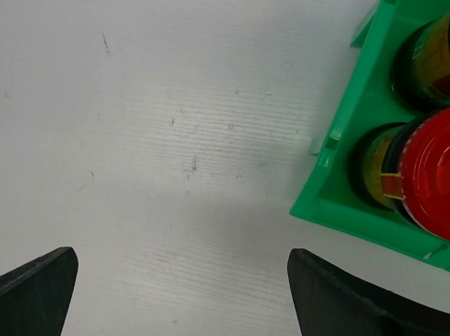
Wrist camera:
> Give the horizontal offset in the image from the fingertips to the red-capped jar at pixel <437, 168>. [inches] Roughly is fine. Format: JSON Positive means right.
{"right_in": 5}
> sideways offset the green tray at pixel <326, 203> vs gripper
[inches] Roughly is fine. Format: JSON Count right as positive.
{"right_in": 4}
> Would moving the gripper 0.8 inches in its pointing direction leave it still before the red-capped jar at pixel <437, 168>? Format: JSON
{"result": true}
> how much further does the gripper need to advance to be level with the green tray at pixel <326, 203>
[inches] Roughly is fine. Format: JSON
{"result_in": 4}
